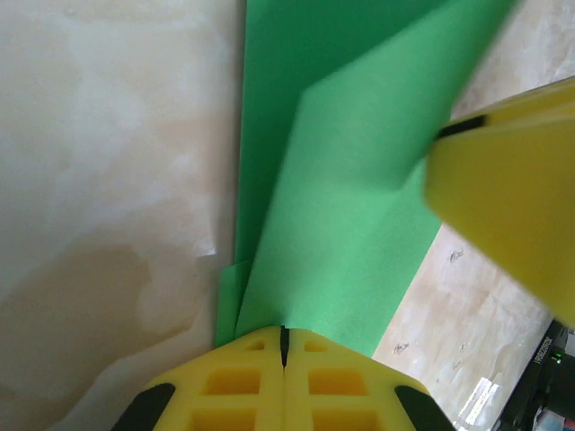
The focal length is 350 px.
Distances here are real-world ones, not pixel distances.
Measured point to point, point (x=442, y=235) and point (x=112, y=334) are five inches apart.
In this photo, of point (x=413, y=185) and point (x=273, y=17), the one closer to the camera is point (x=273, y=17).
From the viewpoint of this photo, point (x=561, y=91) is four inches away.
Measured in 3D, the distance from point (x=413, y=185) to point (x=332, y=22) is two inches.
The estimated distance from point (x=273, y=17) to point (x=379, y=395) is three inches.
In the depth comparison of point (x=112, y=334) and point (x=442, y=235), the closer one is point (x=112, y=334).
